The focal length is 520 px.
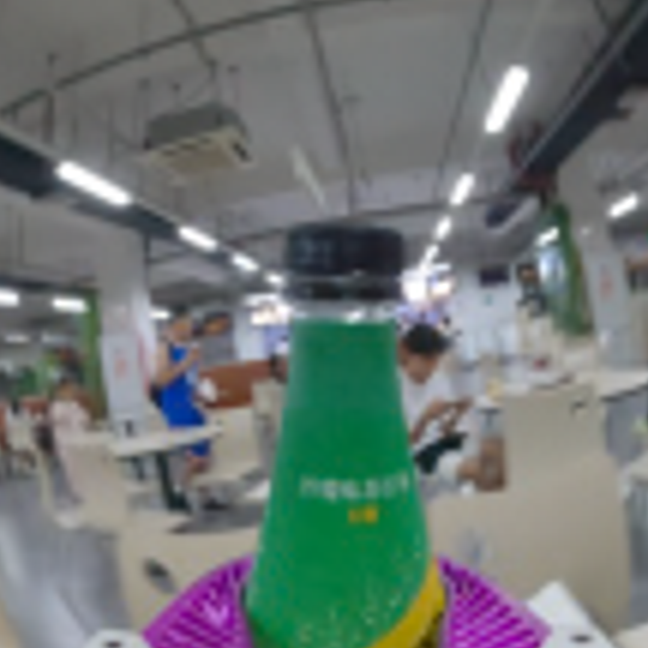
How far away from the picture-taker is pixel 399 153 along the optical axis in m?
6.15

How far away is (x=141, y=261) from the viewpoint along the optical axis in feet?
23.51

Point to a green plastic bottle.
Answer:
[345,531]

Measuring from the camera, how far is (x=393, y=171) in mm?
6660

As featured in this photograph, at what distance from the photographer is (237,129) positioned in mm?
4028

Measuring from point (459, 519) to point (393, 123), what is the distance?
208.43 inches

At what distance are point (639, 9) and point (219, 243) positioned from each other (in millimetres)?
5559

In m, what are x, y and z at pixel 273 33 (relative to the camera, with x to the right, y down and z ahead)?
(-0.416, -2.279, 3.631)

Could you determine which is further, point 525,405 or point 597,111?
point 597,111

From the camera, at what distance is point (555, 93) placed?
483.1 centimetres

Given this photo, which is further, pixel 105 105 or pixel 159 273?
pixel 159 273

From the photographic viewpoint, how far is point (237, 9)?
10.957 feet

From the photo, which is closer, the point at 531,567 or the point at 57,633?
the point at 531,567

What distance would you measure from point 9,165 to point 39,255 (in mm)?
3485

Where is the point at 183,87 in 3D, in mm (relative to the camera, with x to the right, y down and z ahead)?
(-1246, -2091, 4158)

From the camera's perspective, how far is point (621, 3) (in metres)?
3.09

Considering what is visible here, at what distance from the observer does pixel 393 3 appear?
3.37 metres

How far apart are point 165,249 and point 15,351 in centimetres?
285.9
